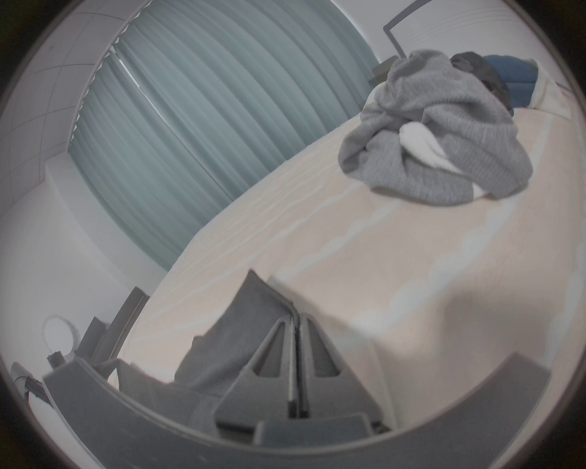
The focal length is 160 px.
(1) Which sits further from the lens, the surface at <338, 133> or the surface at <380, 329>?
Solution: The surface at <338, 133>.
(2) What's farther from the viewpoint: the surface at <249, 184> or the surface at <264, 256>?
Solution: The surface at <249, 184>.
(3) From where this photo was taken, how far away is the surface at <290, 225>? (Unit: m)
Solution: Approximately 0.227 meters.
(4) which one closer to camera, the surface at <389, 241> or the surface at <288, 137>?
Solution: The surface at <389, 241>.
(5) Taking depth into account, what's the distance between the surface at <288, 137> and the surface at <290, 225>? (Unit: m)
Solution: Approximately 1.155 meters.
(6) dist the surface at <249, 184> to the surface at <338, 133>? (Unit: m)
Solution: Approximately 0.891 meters.
